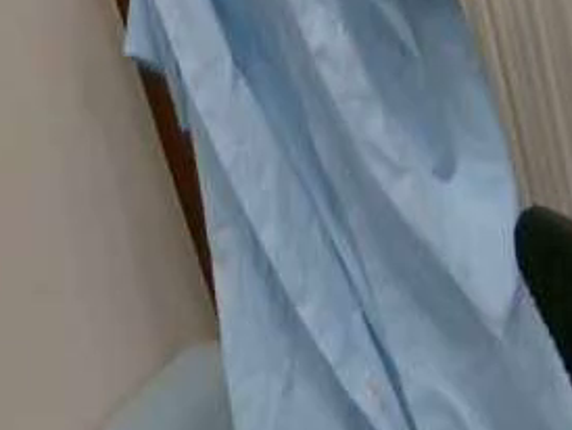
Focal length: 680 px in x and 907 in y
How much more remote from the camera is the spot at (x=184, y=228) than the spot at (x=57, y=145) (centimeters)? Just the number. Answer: 19.2
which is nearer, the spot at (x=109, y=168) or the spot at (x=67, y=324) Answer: spot at (x=67, y=324)
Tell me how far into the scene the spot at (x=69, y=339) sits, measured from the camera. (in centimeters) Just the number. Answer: 72.6
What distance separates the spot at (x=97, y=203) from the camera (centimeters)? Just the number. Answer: 81.6
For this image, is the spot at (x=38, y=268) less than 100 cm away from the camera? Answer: yes
